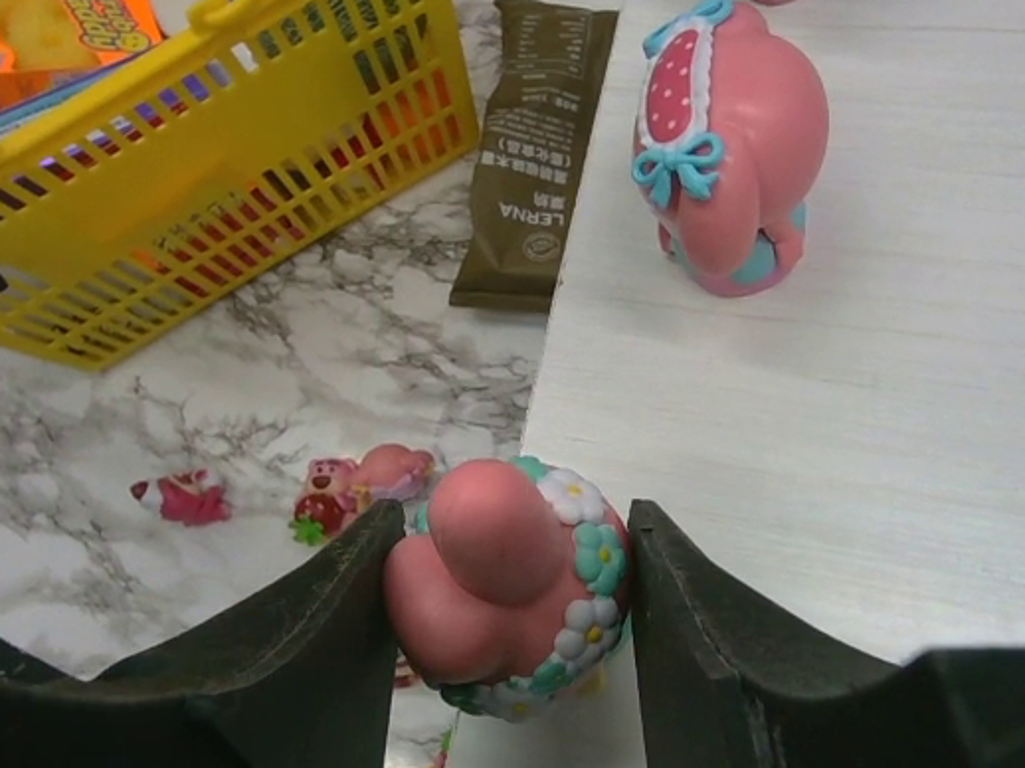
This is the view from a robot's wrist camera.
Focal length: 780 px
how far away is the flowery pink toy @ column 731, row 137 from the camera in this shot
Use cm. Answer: approx. 14.2 cm
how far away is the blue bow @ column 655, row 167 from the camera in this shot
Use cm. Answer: approx. 14.7 cm
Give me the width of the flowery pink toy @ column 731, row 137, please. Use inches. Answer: approx. 1.5 in
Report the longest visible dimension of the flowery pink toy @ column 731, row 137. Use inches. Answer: approx. 2.4 in
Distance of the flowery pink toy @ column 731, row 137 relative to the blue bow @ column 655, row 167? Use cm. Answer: approx. 1.5 cm
